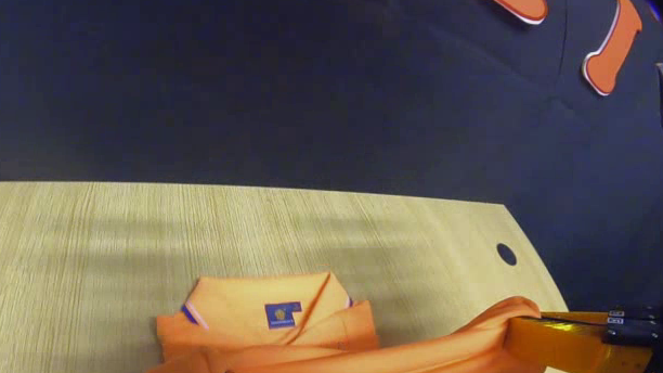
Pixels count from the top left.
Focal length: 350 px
### Can you tell if the surface at column 301, row 187 is more than 40 in away from the camera?
a) No b) Yes
a) No

### Distance, the surface at column 260, row 133 to the wooden table at pixel column 2, row 352?
a) 15.7 in b) 9.7 in
a) 15.7 in

### Please tell me the depth of the wooden table at pixel column 2, row 352 as seen from the camera.
a) 4.7 in b) 6.9 in
b) 6.9 in

### What's the depth to the surface at column 22, row 348?
a) 16.2 in b) 75.0 in c) 7.5 in d) 34.8 in
c) 7.5 in

### I'm wondering how far the surface at column 301, row 187 is from the surface at column 22, row 348.
a) 24.9 in b) 8.9 in c) 12.5 in d) 17.6 in
d) 17.6 in

### Depth reading at the surface at column 260, row 133?
a) 15.9 in b) 25.2 in c) 10.1 in d) 39.8 in
a) 15.9 in

### I need the actual distance from the surface at column 229, row 128 to the surface at column 261, row 259, not the on-screen one.
a) 1.8 in b) 3.6 in c) 14.3 in d) 7.2 in
d) 7.2 in

### The surface at column 261, row 259 further away than the surface at column 316, row 36?
a) Yes b) No
a) Yes

